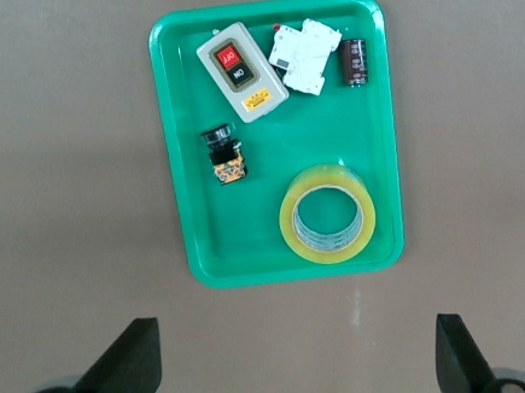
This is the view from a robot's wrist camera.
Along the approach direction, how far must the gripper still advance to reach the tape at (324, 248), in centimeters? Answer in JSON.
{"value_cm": 38.1}
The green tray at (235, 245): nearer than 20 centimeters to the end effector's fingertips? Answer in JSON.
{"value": false}
